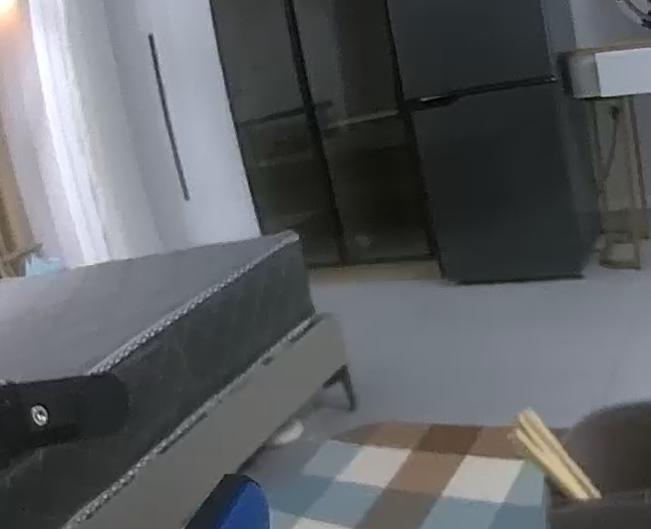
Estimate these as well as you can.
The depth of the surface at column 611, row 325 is 148 centimeters.
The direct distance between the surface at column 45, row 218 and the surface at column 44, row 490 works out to 369 centimeters.
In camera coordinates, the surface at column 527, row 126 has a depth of 174 centimeters.
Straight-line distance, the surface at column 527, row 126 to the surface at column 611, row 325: 65 centimeters.
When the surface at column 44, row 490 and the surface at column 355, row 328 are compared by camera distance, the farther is the surface at column 355, row 328.
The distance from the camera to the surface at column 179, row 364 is 106 centimeters.
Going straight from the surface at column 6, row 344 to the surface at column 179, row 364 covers 51 centimeters.
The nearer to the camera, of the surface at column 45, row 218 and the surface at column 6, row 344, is the surface at column 6, row 344.
